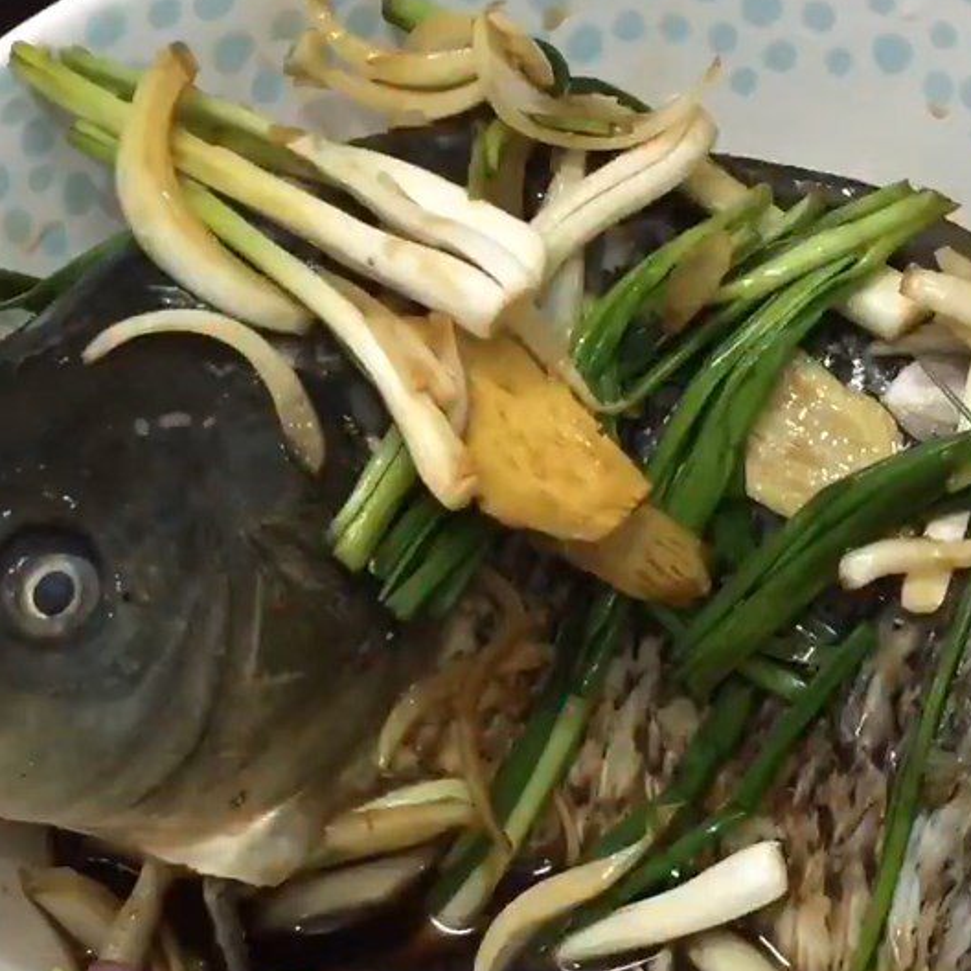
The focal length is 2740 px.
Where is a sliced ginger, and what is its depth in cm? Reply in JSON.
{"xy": [543, 449], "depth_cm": 47.0}
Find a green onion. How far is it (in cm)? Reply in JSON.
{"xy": [879, 514], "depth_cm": 48.6}
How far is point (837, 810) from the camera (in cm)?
51.6
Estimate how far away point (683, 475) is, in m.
0.493
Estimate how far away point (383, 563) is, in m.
0.482
